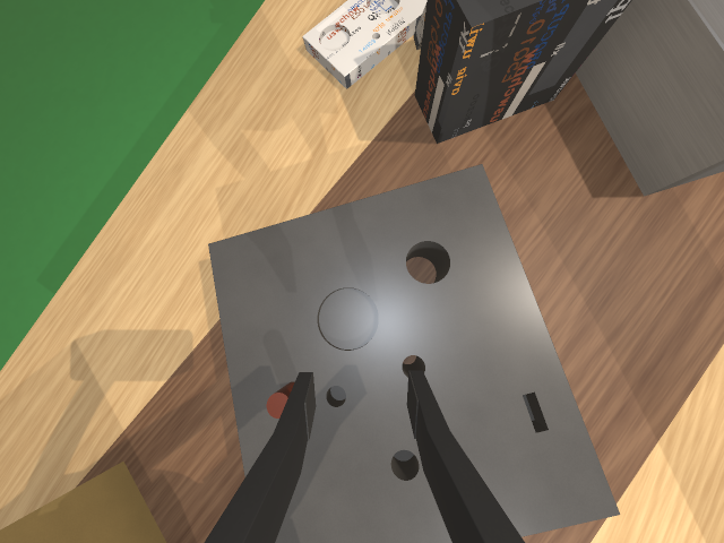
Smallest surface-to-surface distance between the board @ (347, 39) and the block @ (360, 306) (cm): 13.6
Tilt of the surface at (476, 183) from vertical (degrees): 90
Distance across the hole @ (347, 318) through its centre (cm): 4.0
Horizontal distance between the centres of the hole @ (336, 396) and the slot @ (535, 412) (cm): 11.4
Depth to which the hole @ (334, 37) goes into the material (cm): 0.5
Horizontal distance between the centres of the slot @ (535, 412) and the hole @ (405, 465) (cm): 8.0
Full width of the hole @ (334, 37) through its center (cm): 3.0
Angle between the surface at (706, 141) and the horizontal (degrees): 90
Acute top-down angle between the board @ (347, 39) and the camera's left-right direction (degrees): 40
